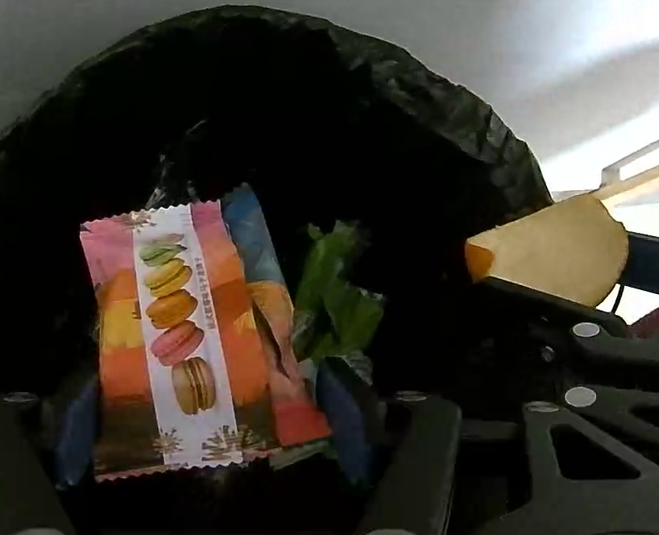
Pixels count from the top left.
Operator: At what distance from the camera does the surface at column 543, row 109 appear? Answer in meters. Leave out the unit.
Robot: 0.481
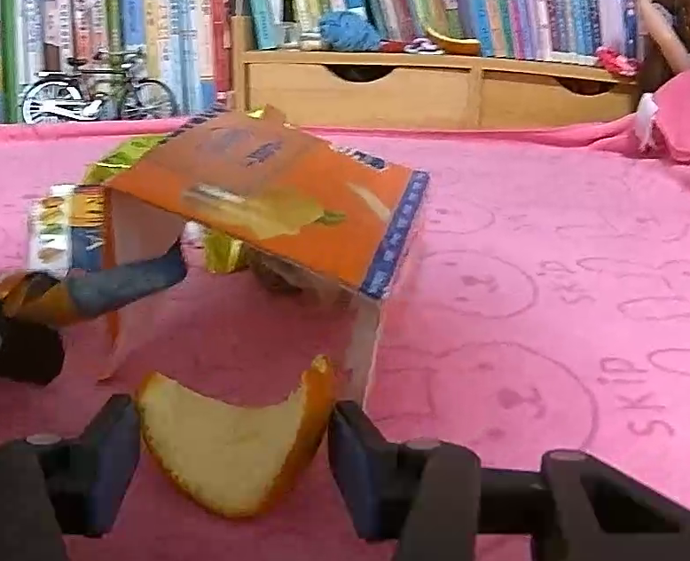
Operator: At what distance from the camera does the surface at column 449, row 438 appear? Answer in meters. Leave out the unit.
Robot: 0.201
